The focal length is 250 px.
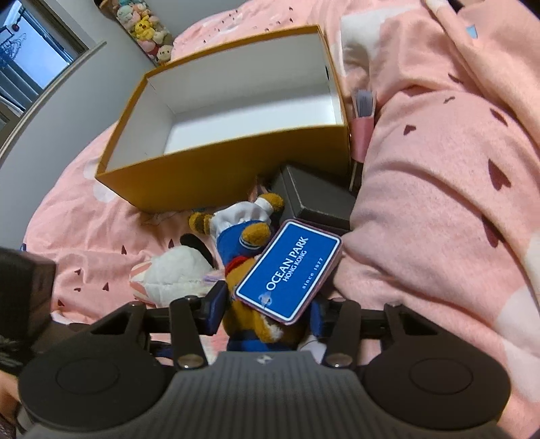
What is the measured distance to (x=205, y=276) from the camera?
0.869 ft

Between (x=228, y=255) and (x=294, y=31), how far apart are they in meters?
0.313

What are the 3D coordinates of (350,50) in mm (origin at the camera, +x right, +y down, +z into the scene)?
(95, -199, 221)

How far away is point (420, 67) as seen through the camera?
0.142 m

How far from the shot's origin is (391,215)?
11.0cm

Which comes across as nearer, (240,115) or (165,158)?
(165,158)

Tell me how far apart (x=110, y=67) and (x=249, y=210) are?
6.338 ft

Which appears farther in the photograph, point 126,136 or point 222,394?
point 126,136

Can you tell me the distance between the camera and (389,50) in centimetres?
16.5

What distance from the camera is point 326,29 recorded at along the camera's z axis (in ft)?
0.822

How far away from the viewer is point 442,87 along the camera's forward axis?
13.0cm

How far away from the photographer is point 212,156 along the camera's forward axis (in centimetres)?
22.3

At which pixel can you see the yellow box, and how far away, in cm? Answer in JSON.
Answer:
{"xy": [203, 179], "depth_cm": 26.0}

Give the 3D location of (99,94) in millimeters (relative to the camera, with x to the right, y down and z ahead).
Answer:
(-1111, -889, 1233)

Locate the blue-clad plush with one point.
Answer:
(250, 256)

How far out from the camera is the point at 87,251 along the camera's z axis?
0.293 meters

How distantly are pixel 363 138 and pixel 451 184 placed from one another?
0.131 m

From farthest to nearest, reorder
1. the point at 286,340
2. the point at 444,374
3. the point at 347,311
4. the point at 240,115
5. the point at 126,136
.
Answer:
1. the point at 240,115
2. the point at 126,136
3. the point at 286,340
4. the point at 347,311
5. the point at 444,374

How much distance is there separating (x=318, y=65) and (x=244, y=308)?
35.8 cm
